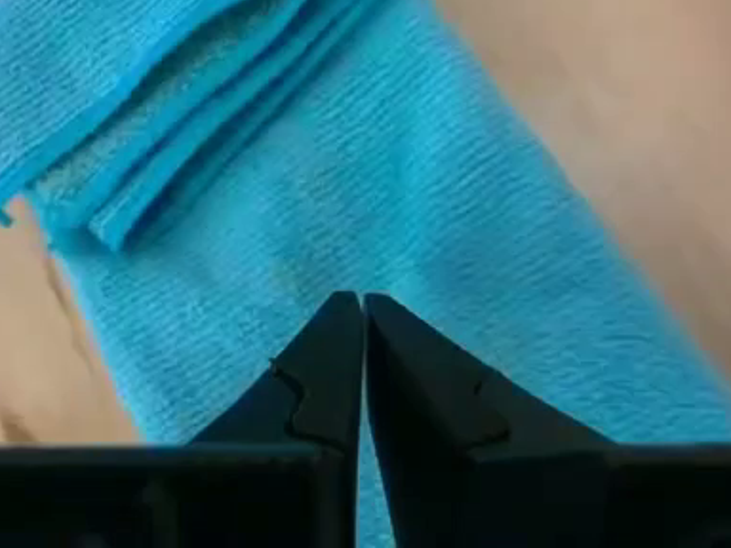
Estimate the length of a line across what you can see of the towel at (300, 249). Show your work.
Physical size ≈ 10.4 cm
Edge pixels: (115, 376), (508, 108)
Apparent size = √((508 - 115)² + (376 - 108)²) = 476 px
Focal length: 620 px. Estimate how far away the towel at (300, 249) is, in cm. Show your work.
Depth = focal length × physical size / apparent size = 620 × 10.4 / 476 = 13.5 cm
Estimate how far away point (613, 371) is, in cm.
11.3
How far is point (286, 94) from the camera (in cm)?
13.4
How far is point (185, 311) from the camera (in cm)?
13.7
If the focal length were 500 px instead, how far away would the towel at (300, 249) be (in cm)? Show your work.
Depth = focal length × physical size / apparent size = 500 × 10.4 / 476 = 10.9 cm
